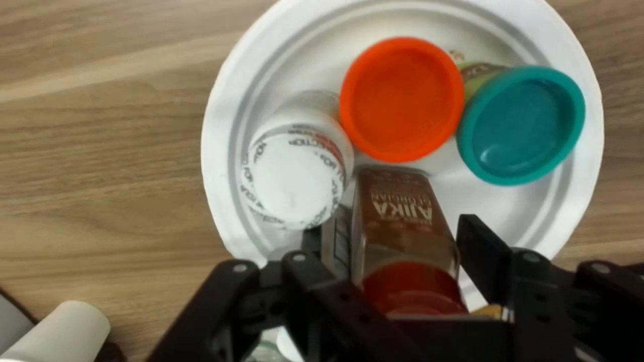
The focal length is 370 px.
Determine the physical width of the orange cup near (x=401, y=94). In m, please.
0.049 m
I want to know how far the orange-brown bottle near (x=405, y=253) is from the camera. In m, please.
0.147 m
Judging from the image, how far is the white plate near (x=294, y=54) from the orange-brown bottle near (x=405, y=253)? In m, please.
0.111 m
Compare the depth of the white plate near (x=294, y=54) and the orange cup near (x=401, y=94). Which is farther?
The white plate
